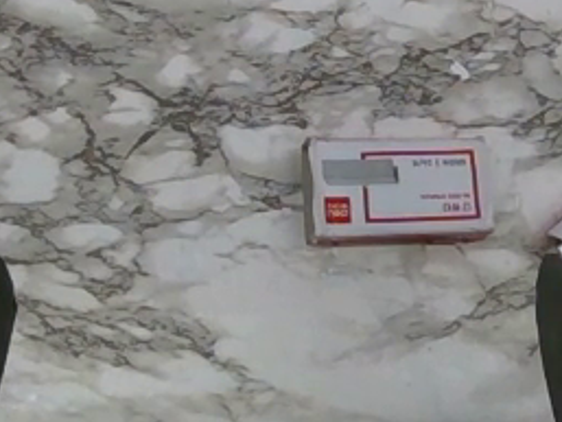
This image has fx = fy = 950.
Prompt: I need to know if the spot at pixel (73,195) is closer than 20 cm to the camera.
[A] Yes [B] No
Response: B

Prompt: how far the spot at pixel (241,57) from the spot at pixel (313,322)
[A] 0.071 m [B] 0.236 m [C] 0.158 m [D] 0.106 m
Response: D

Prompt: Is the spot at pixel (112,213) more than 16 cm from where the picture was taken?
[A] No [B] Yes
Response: B

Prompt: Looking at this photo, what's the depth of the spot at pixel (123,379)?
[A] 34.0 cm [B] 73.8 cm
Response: A

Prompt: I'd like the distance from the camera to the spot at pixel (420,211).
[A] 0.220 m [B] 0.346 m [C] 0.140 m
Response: B

